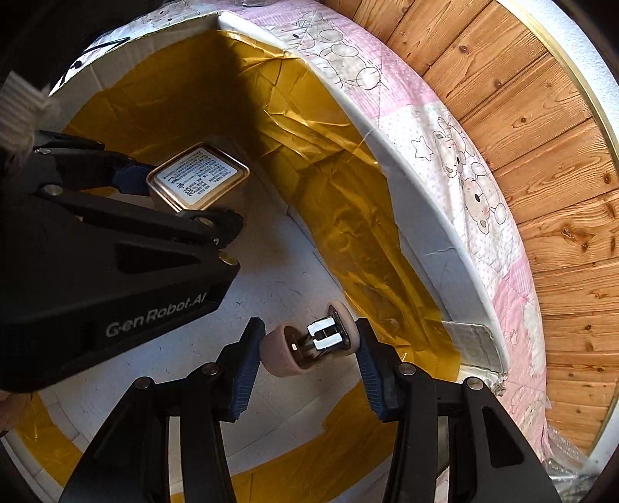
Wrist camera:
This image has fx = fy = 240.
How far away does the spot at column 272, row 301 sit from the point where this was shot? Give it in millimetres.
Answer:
151 mm
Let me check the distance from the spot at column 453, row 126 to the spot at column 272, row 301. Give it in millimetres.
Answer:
295 mm
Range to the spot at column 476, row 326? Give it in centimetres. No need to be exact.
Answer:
7 cm
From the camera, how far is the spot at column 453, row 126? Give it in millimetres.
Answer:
228 mm
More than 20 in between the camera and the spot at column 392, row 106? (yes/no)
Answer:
no
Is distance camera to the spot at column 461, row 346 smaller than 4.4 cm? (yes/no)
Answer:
no
